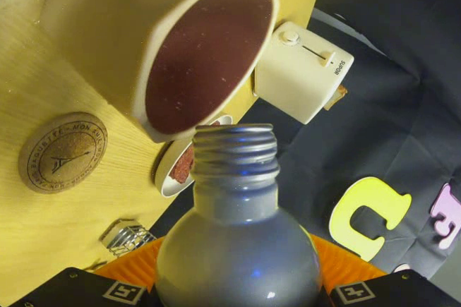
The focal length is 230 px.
Please tell me whether the white toy toaster or the printed emblem is farther from the camera.

white toy toaster

need width of the small shiny ribbed metal cap
(Unit: m) Just the number.

0.029

i need the depth for the small shiny ribbed metal cap
(Unit: m) Just the number.

0.077

